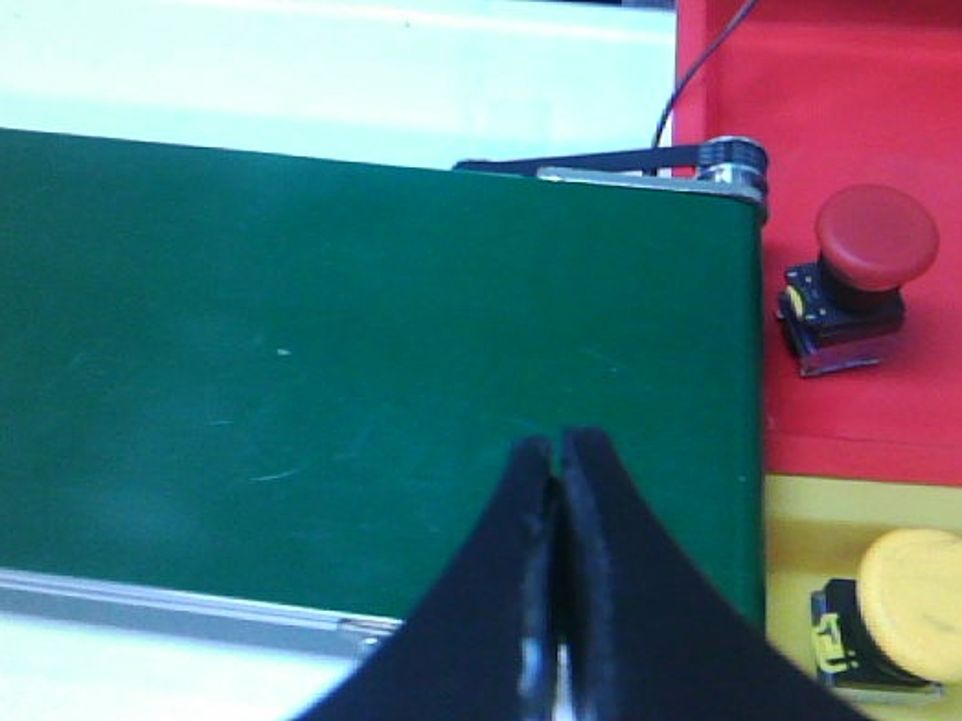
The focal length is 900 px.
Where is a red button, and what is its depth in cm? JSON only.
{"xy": [878, 234], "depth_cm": 28.8}
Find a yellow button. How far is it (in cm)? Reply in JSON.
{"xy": [935, 606], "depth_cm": 22.7}
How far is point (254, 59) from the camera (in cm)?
44.0
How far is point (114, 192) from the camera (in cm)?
30.8
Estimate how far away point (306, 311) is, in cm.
28.4
